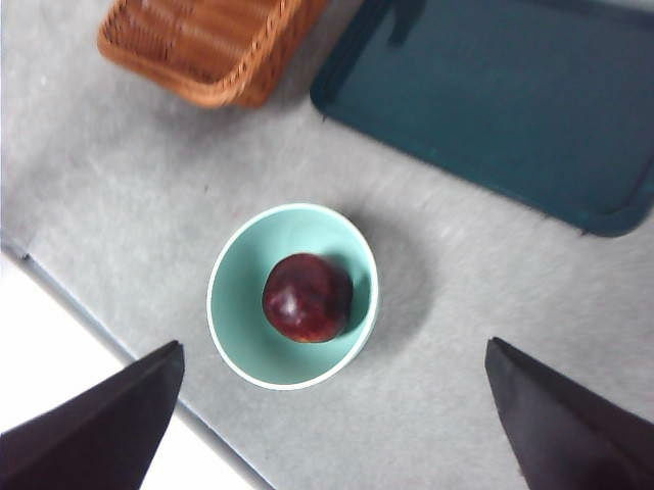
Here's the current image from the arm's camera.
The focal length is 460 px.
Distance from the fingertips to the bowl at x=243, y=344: 21 cm.
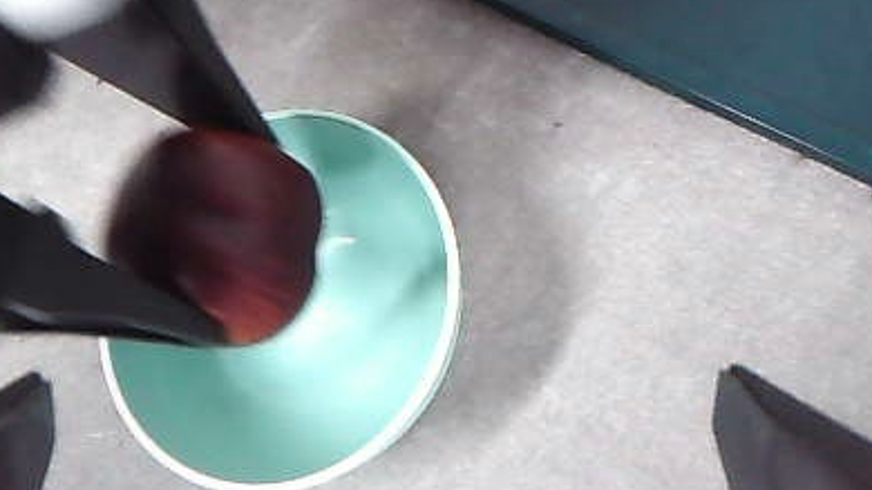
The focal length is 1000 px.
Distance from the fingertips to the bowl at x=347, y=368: 23 cm.
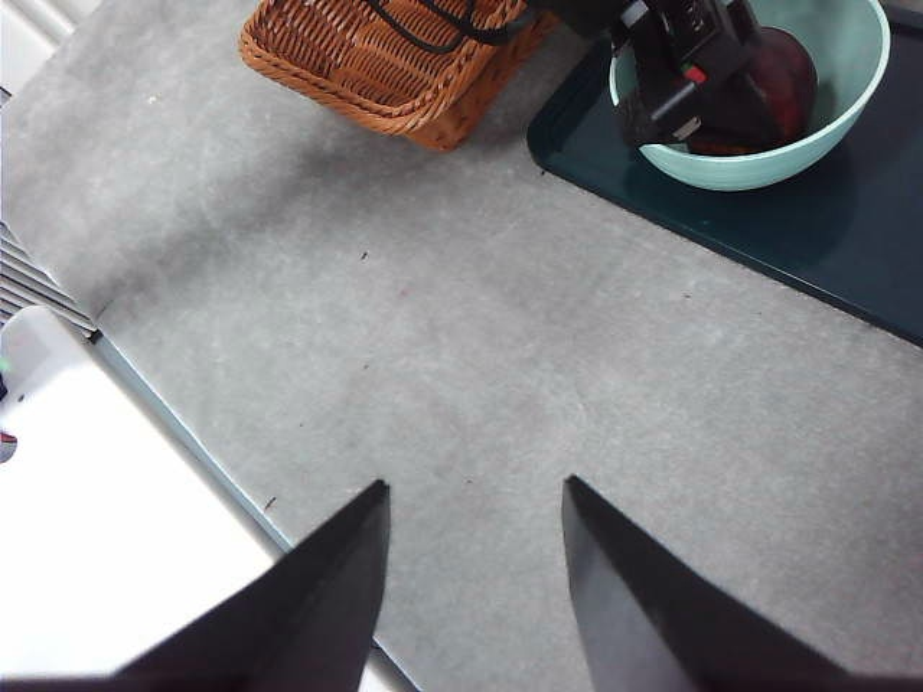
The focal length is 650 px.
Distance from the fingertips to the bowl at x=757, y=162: 23 cm.
